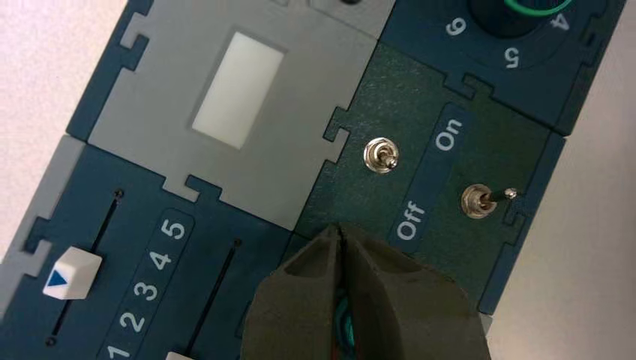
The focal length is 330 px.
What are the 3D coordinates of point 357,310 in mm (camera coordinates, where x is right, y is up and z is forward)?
(14, -45, 113)

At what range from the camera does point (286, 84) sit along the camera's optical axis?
15.1 centimetres

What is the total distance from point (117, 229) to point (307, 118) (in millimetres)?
98

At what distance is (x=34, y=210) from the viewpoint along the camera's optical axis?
0.457ft

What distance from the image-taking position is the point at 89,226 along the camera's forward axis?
0.464ft

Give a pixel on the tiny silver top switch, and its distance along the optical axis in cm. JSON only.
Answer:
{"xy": [381, 157], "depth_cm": 15.4}

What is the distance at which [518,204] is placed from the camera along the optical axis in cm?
16.2

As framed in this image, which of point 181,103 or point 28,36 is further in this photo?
point 28,36

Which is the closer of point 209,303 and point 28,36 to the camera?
point 209,303

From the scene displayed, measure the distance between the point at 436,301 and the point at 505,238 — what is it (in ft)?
0.365

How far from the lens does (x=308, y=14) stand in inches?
5.94

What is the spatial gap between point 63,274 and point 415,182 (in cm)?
15.4

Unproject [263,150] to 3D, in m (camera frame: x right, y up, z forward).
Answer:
(-0.025, 0.014, 0.150)

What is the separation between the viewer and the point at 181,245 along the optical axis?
0.145 meters

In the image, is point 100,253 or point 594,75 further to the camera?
point 594,75

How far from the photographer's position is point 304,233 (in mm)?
151

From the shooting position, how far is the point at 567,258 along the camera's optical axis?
258 mm

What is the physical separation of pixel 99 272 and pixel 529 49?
23.0 cm
